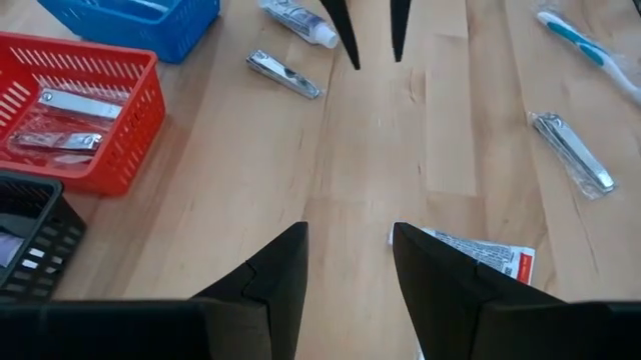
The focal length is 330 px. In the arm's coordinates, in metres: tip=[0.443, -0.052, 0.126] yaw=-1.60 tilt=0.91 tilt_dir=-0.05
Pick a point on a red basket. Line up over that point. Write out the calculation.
Red basket: at (121, 120)
Where the gripper would land: (334, 312)
Gap right in the picture ~ -0.147 m
Gap up in the picture ~ 0.113 m
Picture right, in the arm's axes = (cos(yaw), sin(yaw)) = (cos(-1.60), sin(-1.60)) = (-0.029, -1.000)
Picture up, in the arm's axes = (-sin(yaw), cos(yaw)) = (1.000, -0.029)
Move = gap right * picture right + gap up * picture up = -0.147 * (-0.029, -1.000) + 0.113 * (1.000, -0.029) = (0.117, 0.144) m
Target = tip + move = (0.443, -0.052) + (0.117, 0.144) = (0.560, 0.092) m
Length of the move = sqrt(0.117**2 + 0.144**2) = 0.186 m
Lined up already (within 0.02 m)? 0.186 >= 0.02, so no
